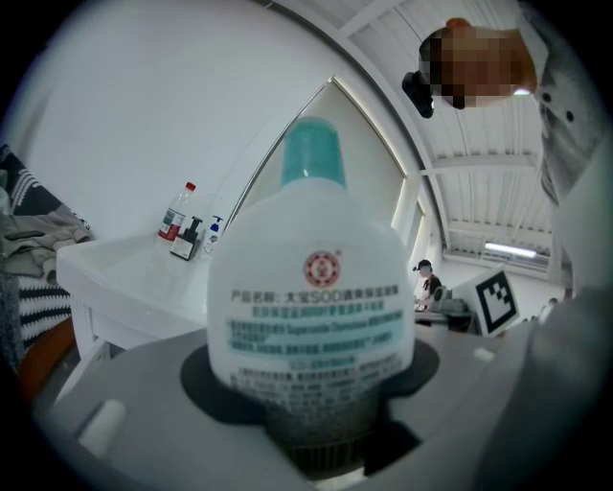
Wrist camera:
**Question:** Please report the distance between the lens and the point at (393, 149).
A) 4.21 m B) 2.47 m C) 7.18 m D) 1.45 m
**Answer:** D) 1.45 m

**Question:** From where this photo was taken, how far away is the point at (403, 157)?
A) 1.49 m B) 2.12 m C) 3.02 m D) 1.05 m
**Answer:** A) 1.49 m

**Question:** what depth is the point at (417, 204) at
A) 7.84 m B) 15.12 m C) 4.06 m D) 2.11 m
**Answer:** D) 2.11 m

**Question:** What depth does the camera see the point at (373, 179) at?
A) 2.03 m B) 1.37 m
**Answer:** B) 1.37 m

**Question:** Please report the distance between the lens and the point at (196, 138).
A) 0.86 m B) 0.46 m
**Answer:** B) 0.46 m

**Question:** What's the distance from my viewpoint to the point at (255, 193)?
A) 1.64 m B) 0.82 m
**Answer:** B) 0.82 m

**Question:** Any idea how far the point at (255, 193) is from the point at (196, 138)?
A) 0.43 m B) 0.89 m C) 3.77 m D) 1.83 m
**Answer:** A) 0.43 m

